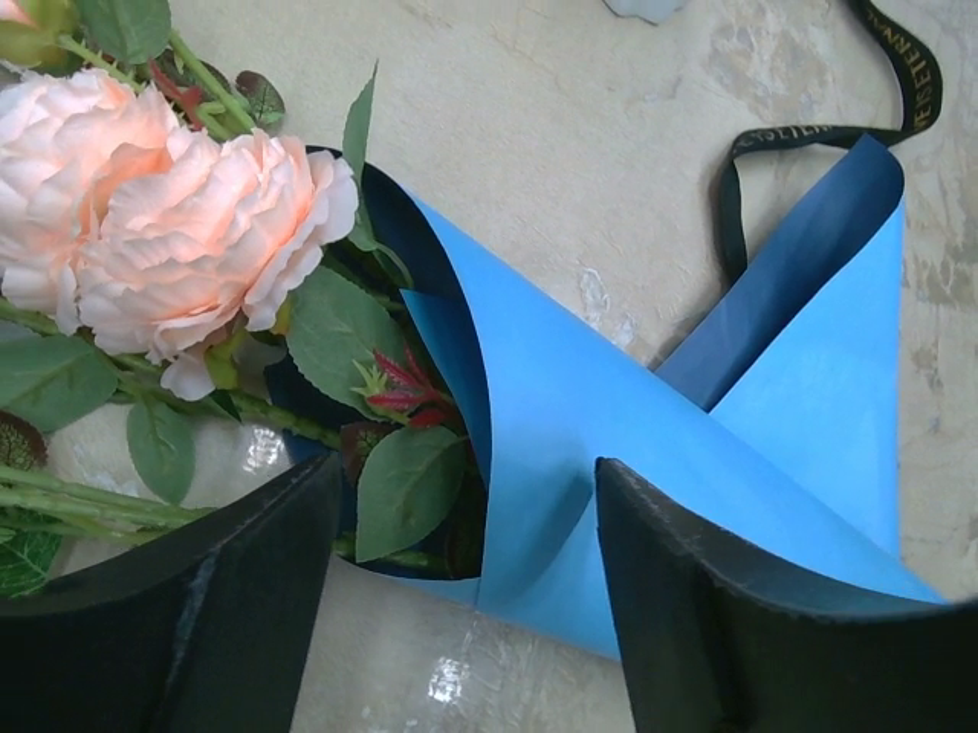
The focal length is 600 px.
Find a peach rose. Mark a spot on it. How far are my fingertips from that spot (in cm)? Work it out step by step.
Where the fingertips would meet: pixel (465, 470), depth ≈ 14.8 cm
Peach rose: pixel (202, 245), depth ≈ 12.8 cm
Forward = object depth − fingertip depth = 12.8 − 14.8 = -2.0 cm
Right of the fingertips ≈ -5.6 cm
Down from the fingertips ≈ -5.2 cm
Straight-line distance = √(forward² + right² + down²) = √((-2.0)² + (-5.6)² + (-5.2)²) = 7.9 cm
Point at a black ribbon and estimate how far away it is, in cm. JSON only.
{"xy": [911, 60], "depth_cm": 36.9}
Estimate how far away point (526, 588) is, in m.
0.160
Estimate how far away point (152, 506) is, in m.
0.161
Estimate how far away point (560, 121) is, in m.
0.272
